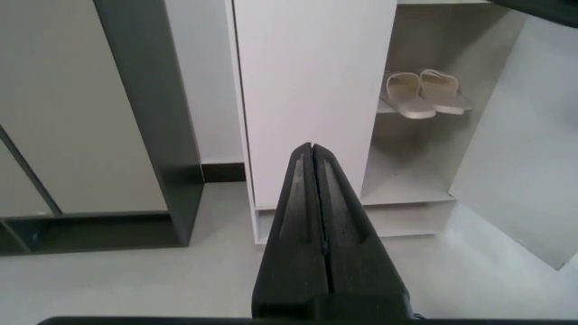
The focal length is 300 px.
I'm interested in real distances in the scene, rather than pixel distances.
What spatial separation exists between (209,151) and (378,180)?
1.609 feet

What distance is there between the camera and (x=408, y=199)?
0.710m

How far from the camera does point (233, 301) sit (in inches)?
26.29

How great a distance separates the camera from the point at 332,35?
0.463 meters

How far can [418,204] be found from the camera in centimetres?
79.7

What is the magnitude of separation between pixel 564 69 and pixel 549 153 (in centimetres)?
13.2

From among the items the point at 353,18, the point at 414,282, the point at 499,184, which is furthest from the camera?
the point at 414,282

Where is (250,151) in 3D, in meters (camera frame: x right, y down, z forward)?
(-0.071, -0.031, 0.587)

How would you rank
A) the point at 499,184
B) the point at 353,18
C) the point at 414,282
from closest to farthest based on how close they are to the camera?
the point at 353,18
the point at 499,184
the point at 414,282

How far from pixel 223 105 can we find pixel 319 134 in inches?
13.80

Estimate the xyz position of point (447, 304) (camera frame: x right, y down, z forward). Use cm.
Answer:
(35.5, 30.5, 65.9)

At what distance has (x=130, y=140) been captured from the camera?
21.86 inches

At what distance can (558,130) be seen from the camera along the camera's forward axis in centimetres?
46.9

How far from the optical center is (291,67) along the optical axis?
0.491 m

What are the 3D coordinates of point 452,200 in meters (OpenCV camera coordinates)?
(0.393, 0.081, 0.707)

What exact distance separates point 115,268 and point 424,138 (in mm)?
859

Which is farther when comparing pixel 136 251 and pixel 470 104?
pixel 136 251

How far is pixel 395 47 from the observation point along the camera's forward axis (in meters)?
0.734

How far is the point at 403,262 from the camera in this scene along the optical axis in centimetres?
73.2

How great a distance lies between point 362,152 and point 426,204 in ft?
1.026

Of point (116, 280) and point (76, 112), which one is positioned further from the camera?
point (116, 280)

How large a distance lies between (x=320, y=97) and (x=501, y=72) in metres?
0.327

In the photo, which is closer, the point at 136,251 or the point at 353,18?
the point at 353,18
